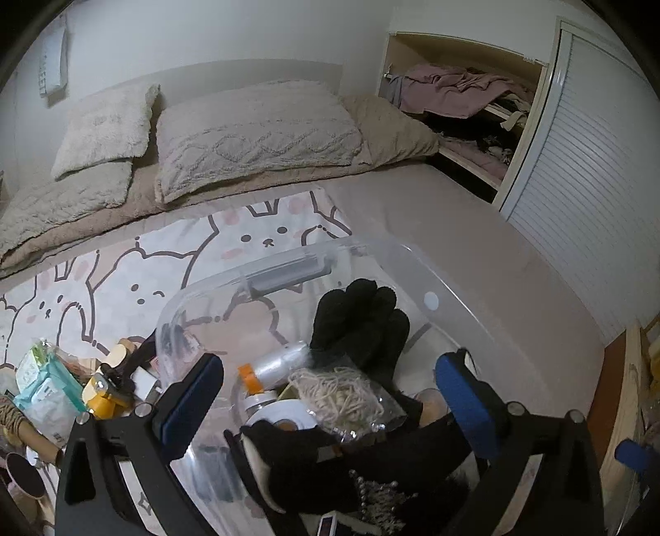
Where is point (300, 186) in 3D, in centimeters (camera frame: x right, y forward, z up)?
(-7.9, 71.0, 28.2)

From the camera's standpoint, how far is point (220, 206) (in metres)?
0.620

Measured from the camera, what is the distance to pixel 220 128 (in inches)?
23.86

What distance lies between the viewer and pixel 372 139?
79.5 centimetres

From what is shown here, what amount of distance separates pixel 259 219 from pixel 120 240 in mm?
394

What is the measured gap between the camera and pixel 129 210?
1.758ft

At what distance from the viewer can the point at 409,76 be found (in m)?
0.815

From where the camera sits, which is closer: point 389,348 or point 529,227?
point 389,348

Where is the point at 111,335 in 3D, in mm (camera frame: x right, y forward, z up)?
(-404, 341, -99)

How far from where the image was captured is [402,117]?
863 mm

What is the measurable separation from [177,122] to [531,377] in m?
1.181

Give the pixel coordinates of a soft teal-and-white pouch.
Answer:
(45, 388)

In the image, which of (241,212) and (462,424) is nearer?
(462,424)

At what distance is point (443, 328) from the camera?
0.433 meters

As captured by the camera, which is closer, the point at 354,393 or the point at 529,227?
the point at 354,393

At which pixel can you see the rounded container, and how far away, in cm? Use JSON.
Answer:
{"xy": [437, 285], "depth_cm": 50.6}

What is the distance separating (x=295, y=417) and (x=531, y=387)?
1.496 feet

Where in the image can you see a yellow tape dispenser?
[103, 392]

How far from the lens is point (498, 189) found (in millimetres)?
717

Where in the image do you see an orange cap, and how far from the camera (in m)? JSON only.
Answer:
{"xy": [249, 379], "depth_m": 0.268}

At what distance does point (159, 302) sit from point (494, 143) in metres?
1.244

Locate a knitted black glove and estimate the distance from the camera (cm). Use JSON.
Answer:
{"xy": [359, 326], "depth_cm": 29.6}
